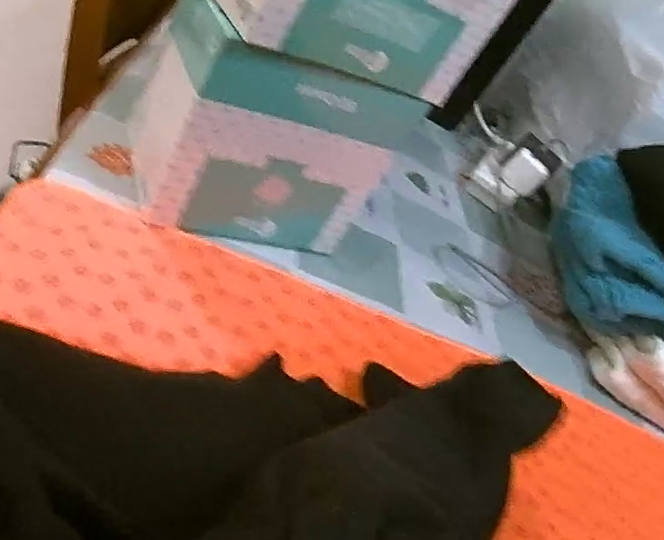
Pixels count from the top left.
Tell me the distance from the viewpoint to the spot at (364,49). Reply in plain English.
It's roughly 41.5 centimeters from the lens.
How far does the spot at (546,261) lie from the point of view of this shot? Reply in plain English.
About 78.7 centimeters from the camera.
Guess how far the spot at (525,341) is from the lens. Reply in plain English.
I'd estimate 61.7 centimeters.
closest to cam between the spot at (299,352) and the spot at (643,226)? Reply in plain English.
Should be the spot at (299,352).
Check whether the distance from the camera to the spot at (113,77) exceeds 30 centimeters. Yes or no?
yes
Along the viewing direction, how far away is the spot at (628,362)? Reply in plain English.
Maybe 60.9 centimeters.
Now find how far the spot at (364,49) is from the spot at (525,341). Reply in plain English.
Just about 33.0 centimeters.
